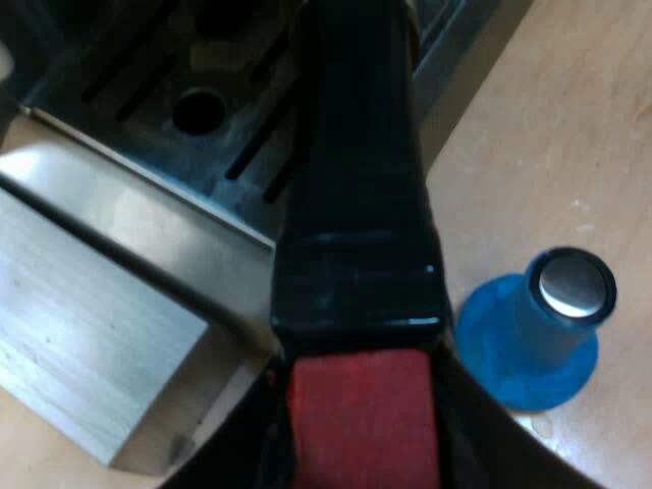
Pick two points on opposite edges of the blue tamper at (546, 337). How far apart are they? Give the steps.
True span ≈ 4.8 cm
Opposite edges: (513, 273), (576, 393)
Apparent span = √((576 - 513)² + (393 - 273)²) = 136 px
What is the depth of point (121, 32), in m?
0.232
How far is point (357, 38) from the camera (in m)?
0.119
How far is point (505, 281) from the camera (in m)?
0.231
